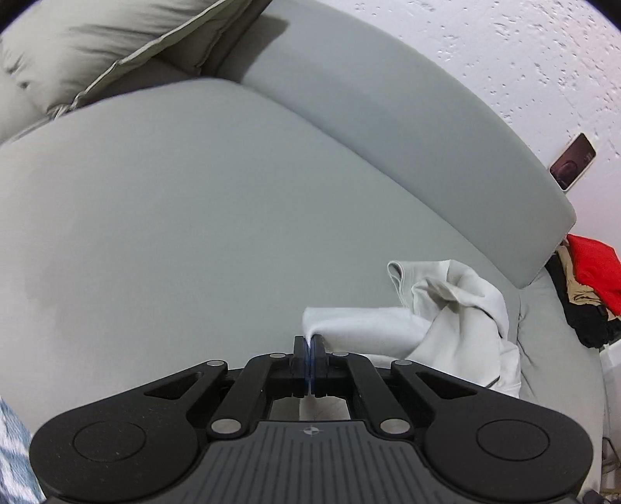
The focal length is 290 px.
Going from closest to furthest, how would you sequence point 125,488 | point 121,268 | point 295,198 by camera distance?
1. point 125,488
2. point 121,268
3. point 295,198

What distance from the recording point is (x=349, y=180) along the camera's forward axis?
0.412 meters

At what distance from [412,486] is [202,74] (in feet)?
2.444

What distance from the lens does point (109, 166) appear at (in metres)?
0.225

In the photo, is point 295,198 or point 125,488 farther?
point 295,198

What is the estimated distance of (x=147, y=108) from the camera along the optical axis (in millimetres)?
308

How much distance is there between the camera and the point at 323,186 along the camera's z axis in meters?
0.371

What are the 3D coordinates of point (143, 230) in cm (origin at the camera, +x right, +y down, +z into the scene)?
(-13.8, -3.8, 20.4)

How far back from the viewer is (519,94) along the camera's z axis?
43.1cm

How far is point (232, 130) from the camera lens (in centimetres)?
35.9

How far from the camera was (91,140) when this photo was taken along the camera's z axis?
0.753 feet

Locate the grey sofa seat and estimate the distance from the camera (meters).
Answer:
(175, 233), 0.218 meters

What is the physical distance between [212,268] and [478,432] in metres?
0.204

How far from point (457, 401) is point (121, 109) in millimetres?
457

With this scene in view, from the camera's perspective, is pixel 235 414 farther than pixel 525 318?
No

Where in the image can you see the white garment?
(439, 326)

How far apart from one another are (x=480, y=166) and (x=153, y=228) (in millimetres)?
556

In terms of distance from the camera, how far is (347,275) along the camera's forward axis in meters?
0.291

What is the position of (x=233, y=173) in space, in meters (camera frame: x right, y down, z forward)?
(-0.089, -0.116, 0.303)
